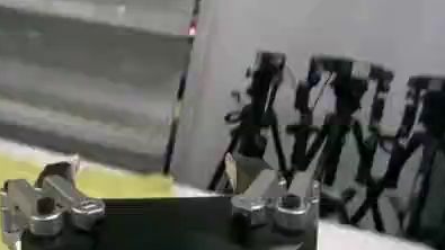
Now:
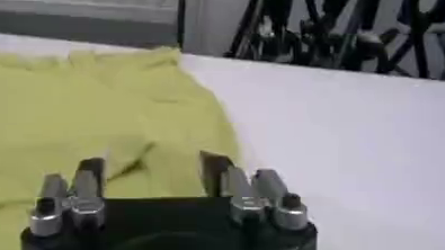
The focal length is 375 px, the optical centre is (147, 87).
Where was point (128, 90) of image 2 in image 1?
hidden
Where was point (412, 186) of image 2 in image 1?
out of view
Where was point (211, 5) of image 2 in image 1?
[193, 144]
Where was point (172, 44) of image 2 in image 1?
[155, 175]
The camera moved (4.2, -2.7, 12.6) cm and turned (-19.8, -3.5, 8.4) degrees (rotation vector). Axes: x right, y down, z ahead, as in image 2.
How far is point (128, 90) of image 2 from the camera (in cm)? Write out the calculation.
Same point in image 1: hidden, so can't triangulate
Depth ≈ 39.9 cm
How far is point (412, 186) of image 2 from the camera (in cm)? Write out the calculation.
Same point in image 1: out of view, so can't triangulate
Depth ≈ 27.0 cm
